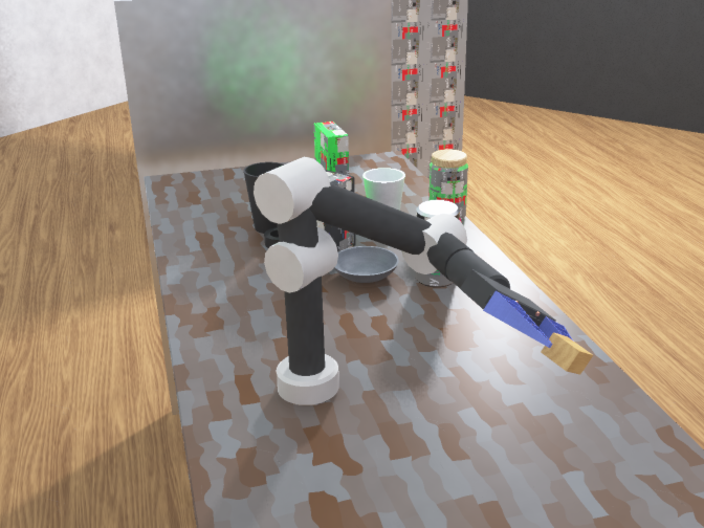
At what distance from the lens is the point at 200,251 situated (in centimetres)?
142.5

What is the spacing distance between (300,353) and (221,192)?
29.15 inches

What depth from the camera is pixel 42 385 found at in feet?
7.474

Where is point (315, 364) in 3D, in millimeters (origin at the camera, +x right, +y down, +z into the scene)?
(-44, 121, 1014)

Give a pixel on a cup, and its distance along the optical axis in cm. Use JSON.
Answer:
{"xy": [385, 185], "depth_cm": 146.6}

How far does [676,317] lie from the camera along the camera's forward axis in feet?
8.242

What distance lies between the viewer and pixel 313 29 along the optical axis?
1.821 metres

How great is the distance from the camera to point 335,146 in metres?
1.438

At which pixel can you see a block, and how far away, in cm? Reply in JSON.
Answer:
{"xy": [567, 354], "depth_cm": 77.8}

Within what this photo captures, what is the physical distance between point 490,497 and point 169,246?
78.6 centimetres

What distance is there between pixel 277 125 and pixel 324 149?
0.461 metres

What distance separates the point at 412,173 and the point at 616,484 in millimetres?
986

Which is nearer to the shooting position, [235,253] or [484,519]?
[484,519]

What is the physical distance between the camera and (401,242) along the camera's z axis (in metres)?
0.996

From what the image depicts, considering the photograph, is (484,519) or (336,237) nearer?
(484,519)

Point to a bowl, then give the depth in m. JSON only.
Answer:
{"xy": [366, 263], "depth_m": 1.359}

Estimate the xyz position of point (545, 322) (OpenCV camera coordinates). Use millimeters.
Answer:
(203, 61, 869)

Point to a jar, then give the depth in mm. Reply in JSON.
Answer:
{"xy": [449, 178], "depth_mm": 1471}

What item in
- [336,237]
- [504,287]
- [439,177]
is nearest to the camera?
[504,287]

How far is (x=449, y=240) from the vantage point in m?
0.992

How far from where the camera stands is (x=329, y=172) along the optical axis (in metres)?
1.400
